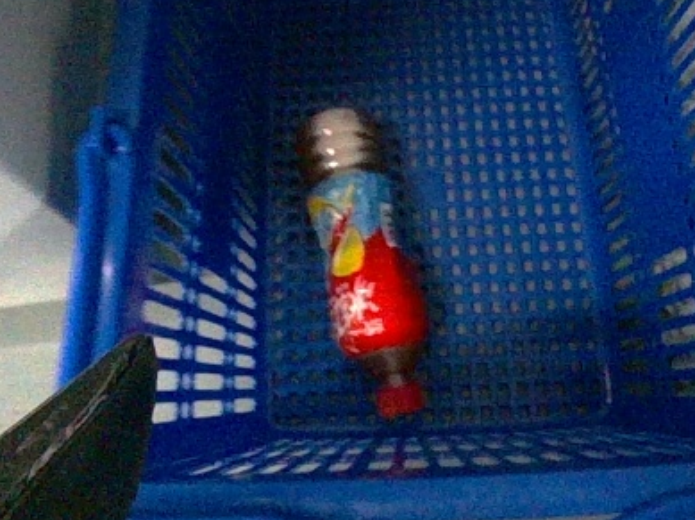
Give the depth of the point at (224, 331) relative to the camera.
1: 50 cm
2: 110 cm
1: 50 cm
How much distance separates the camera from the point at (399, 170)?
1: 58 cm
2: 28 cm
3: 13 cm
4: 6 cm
1: 58 cm
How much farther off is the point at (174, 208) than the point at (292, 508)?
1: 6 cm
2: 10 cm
2: 10 cm
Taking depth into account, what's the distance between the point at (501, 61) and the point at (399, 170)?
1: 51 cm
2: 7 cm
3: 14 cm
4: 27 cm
3: 14 cm
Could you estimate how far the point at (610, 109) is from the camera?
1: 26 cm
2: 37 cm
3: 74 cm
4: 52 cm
4: 52 cm
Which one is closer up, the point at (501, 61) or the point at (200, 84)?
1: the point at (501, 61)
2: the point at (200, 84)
2: the point at (200, 84)
